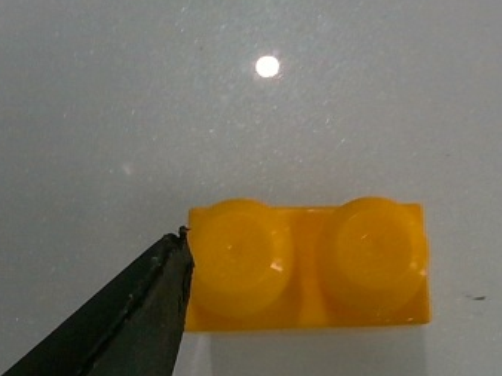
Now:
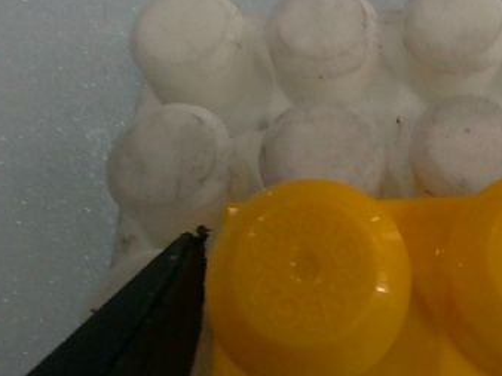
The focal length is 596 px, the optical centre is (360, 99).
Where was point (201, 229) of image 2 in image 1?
on the gripper
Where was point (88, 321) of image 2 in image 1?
on the gripper
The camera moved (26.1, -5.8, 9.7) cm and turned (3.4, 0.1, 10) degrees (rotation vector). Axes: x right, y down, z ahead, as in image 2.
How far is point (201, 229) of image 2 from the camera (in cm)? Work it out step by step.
Same point in image 1: it moves with the camera, so can't triangulate
Estimated depth ≈ 11.1 cm
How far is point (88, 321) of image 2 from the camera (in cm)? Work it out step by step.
Same point in image 1: it moves with the camera, so can't triangulate
Estimated depth ≈ 7.6 cm
